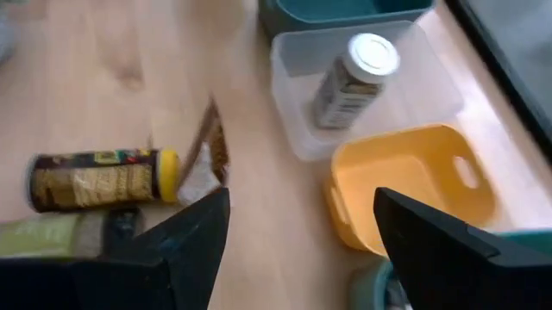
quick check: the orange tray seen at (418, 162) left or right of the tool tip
right

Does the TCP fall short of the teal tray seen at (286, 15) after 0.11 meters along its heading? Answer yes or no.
yes

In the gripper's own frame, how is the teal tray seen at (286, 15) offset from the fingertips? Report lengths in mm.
1 millimeter right / 89 millimeters up / 214 millimeters forward

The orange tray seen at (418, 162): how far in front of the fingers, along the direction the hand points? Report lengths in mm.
210 millimeters

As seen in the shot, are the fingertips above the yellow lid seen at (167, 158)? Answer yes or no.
no

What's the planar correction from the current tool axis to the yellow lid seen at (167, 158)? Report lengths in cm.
10.2 centimeters left / 3.0 centimeters down

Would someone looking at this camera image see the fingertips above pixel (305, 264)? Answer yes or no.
yes

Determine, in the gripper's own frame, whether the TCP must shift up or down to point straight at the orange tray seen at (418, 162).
down

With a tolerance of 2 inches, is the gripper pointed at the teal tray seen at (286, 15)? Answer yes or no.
no

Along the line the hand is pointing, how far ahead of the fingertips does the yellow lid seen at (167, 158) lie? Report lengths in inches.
5.0 inches

